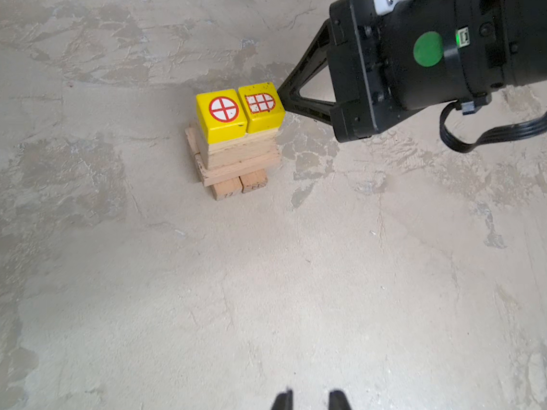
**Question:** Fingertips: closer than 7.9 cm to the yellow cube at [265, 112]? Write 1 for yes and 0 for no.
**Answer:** 0

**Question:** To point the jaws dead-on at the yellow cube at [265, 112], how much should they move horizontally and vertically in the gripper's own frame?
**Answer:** 3.3 cm left, then 2.9 cm up

